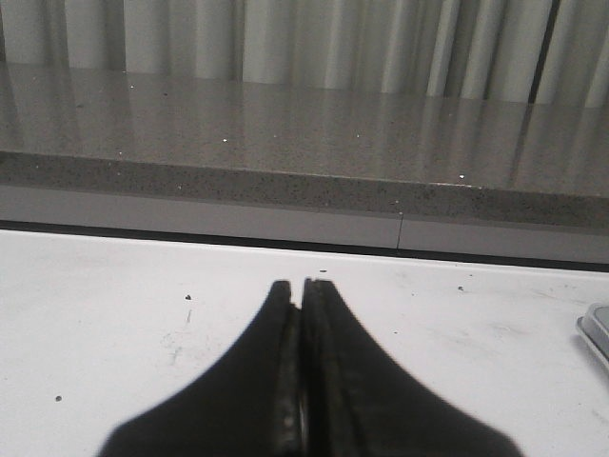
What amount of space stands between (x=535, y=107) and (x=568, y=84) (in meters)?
0.151

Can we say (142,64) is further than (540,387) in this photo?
Yes

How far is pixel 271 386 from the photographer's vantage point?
0.232 ft

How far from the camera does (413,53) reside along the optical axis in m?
1.106

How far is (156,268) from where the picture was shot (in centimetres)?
49.7

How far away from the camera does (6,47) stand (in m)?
1.118

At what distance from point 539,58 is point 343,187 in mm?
824

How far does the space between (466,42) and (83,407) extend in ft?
3.500

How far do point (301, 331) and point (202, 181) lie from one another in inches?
17.33

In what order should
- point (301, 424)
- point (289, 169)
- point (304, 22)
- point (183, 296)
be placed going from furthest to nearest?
point (304, 22) > point (289, 169) > point (183, 296) > point (301, 424)

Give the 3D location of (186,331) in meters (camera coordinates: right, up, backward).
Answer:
(-0.103, -0.107, -0.404)

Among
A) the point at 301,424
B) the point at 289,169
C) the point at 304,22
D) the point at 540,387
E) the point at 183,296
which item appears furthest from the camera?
the point at 304,22

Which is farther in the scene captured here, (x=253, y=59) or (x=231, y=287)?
(x=253, y=59)

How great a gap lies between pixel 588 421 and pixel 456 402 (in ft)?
0.307

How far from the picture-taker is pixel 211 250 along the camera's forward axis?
1.773 feet

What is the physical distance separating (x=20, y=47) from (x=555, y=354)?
4.106ft

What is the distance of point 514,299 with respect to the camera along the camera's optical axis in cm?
48.6

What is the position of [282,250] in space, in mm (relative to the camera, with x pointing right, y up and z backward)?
(-27, -51, -551)

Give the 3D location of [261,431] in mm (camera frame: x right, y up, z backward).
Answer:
(-5, -28, -58)

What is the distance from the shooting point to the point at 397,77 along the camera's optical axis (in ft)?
3.633

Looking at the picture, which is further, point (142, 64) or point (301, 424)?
point (142, 64)

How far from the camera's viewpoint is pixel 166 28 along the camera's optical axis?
3.711 ft

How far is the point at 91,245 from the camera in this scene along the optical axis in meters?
0.536
